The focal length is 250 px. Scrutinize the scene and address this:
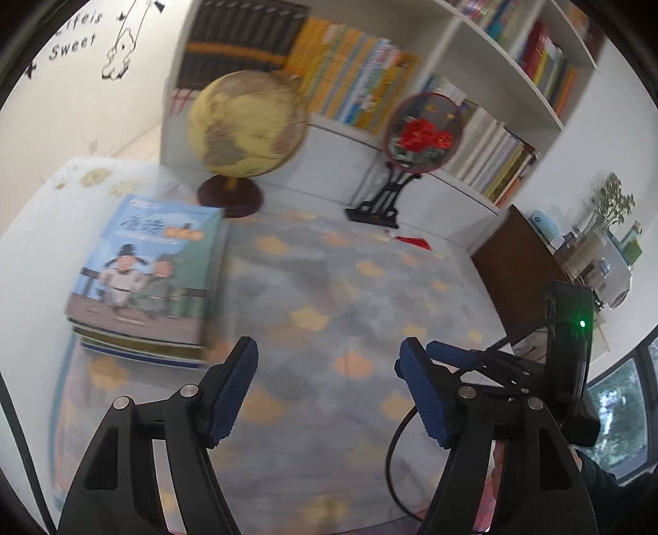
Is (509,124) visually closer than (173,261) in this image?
No

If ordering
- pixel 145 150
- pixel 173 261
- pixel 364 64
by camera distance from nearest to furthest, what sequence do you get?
pixel 173 261 → pixel 364 64 → pixel 145 150

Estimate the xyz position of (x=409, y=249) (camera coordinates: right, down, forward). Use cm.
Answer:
(19.7, -4.5, 59.9)

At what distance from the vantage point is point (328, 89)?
442 millimetres

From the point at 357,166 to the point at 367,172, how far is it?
3.0cm

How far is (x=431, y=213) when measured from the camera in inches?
26.22

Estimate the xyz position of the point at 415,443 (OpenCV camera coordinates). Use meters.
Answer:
(0.123, 0.246, 0.277)

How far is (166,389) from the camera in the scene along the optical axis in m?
0.207

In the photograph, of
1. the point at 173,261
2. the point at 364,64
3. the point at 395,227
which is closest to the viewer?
the point at 173,261

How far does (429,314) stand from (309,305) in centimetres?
25.1

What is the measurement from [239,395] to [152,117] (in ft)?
9.432

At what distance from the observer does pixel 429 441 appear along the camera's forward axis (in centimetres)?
28.4

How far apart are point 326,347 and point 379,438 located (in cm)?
14.7

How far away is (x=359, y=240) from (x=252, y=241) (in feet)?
0.763

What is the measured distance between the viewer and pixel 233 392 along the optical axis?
0.081 metres

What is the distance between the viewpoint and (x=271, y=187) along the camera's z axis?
0.546 metres

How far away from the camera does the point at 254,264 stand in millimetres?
373

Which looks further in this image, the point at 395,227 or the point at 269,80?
the point at 395,227

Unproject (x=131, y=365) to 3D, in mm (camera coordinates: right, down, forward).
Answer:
(-221, 108, 201)

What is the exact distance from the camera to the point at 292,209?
0.518 m

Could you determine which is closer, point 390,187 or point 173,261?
point 173,261

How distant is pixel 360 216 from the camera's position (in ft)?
1.946

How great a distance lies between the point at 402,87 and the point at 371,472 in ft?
2.286
